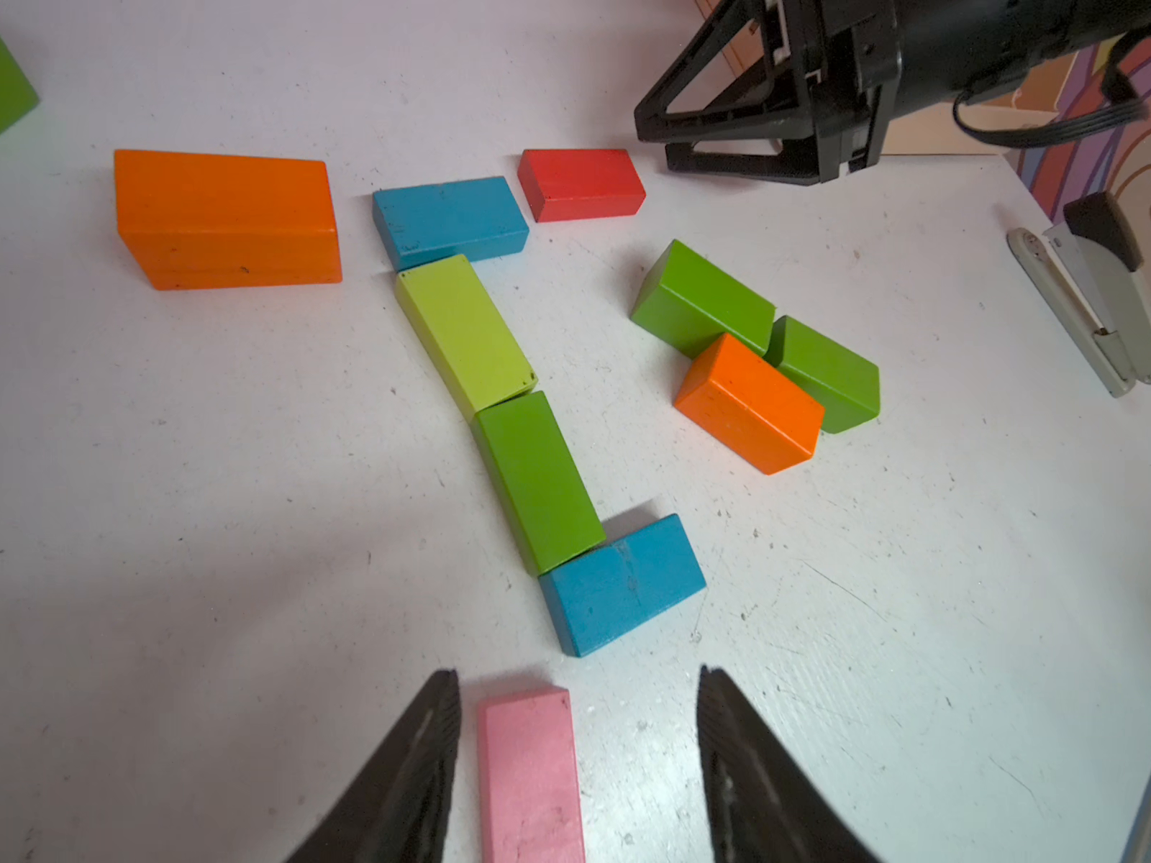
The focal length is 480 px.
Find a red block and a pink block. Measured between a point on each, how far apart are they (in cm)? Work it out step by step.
Red block: pixel (580, 184), depth ≈ 23.5 cm
Pink block: pixel (531, 807), depth ≈ 14.4 cm
Offset across the image ≈ 21.7 cm
Depth offset = 23.5 - 14.4 = 9.1 cm
Straight-line distance = sqrt(offset across the image^2 + depth offset^2) = sqrt(21.7^2 + 9.1^2) = 23.5 cm
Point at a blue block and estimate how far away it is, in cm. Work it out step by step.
Position in the image: (642, 573)
Opposite edges: (553, 619), (694, 555)
Size in the image = sqrt((694 - 553)^2 + (619 - 555)^2) = 155 px
Physical size ≈ 6.1 cm
Distance = focal length * physical size / size in the image = 480 * 6.1 / 155 = 18.9 cm
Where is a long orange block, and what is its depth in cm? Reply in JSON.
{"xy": [220, 220], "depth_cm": 15.3}
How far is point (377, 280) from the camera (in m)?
0.198
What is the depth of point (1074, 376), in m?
0.384
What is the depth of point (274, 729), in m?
0.140
